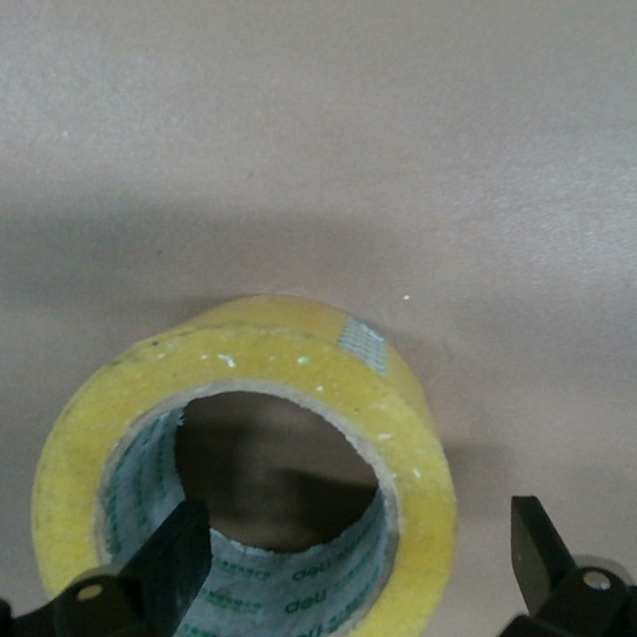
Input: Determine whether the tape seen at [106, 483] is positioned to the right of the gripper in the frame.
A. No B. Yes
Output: A.
